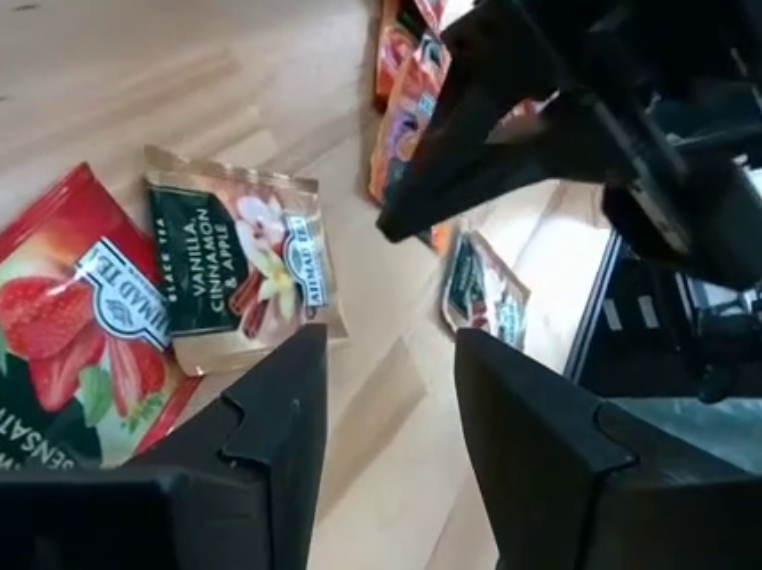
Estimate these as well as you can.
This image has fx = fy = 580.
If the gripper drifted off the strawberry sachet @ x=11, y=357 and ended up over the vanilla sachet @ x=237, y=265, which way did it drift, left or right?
right
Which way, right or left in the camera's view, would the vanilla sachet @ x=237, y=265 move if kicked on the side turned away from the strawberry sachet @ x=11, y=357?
left
